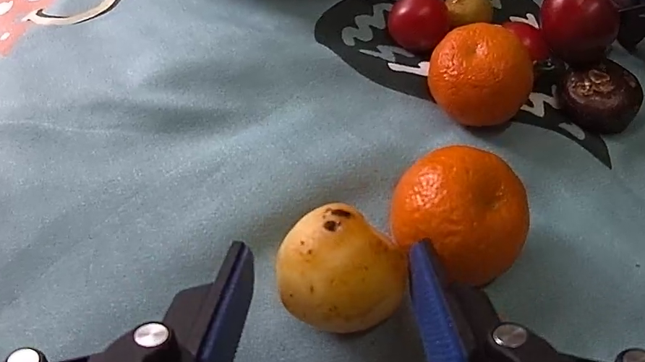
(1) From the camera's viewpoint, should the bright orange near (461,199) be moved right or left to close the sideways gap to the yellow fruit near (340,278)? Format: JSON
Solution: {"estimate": "left"}
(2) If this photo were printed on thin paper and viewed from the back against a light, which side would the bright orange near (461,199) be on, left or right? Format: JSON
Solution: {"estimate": "left"}
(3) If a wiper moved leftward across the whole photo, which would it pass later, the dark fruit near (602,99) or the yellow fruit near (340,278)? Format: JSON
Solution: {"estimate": "the yellow fruit"}
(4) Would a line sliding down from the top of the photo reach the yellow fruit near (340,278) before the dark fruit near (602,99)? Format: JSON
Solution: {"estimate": "no"}
